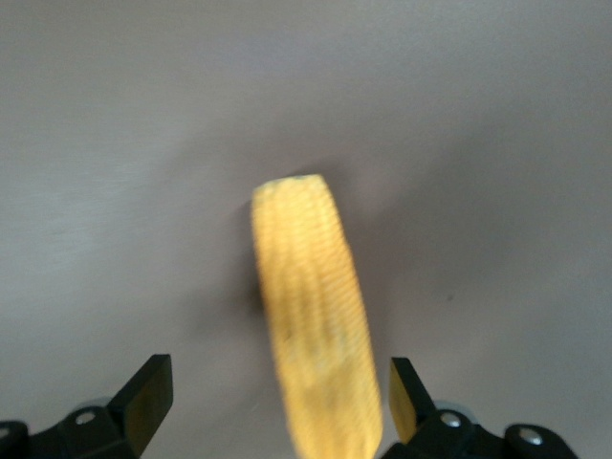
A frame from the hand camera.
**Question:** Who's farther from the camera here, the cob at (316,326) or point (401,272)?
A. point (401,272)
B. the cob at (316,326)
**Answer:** A. point (401,272)

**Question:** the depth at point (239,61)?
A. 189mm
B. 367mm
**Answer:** A. 189mm

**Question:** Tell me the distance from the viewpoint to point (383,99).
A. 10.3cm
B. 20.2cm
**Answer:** B. 20.2cm

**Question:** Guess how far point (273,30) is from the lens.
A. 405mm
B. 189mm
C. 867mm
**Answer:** B. 189mm

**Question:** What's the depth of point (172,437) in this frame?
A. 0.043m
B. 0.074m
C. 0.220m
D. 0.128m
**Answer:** C. 0.220m

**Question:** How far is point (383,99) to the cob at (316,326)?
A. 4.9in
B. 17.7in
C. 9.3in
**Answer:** A. 4.9in

